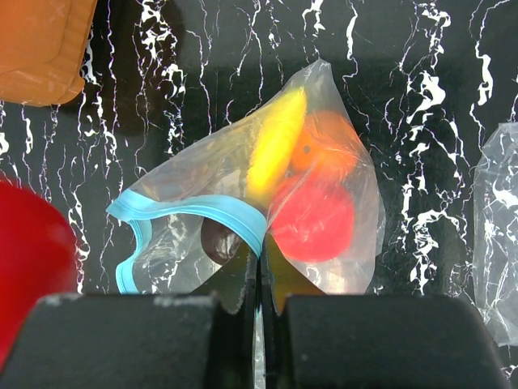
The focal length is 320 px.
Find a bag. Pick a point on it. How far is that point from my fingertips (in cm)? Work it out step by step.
Where the fingertips would meet: pixel (258, 239), depth ≈ 14.9 cm
Bag: pixel (495, 185), depth ≈ 33.9 cm
Forward = object depth − fingertip depth = 33.9 − 14.9 = 19.0 cm
Right of the fingertips ≈ 25.4 cm
Down from the fingertips ≈ -3.2 cm
Distance = √(forward² + right² + down²) = √(19.0² + 25.4² + (-3.2)²) = 31.9 cm
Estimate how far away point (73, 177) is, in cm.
45.9
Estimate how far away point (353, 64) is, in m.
0.36
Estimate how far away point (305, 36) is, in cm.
37.4
